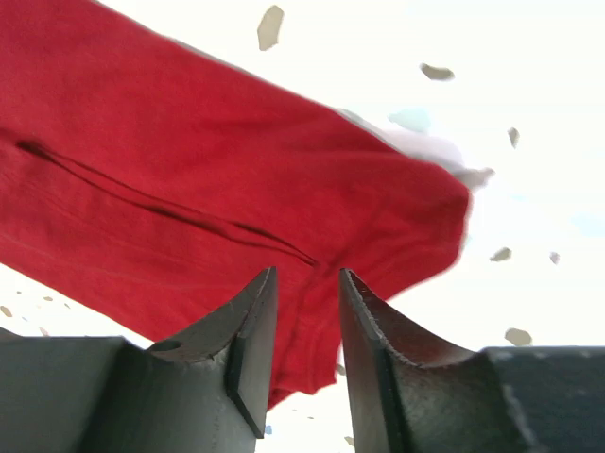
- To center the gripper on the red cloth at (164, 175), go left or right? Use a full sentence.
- To center on the red cloth, the arm must translate left.
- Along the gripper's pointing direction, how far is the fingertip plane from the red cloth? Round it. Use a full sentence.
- For the fingertips to be even with the red cloth, the arm must advance 0.08 m.
